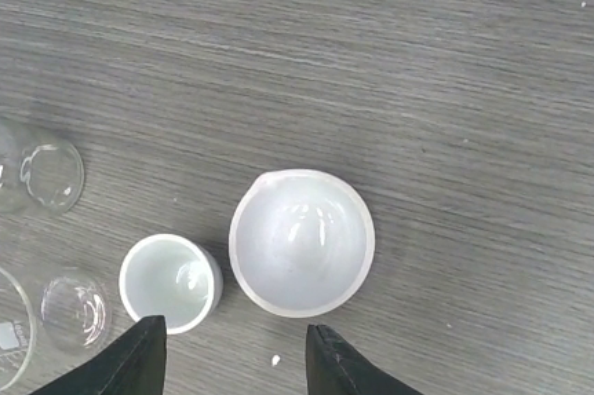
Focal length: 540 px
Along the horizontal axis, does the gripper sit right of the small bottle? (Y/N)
Y
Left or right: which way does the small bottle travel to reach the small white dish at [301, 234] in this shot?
right
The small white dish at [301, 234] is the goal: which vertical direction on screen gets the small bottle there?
down
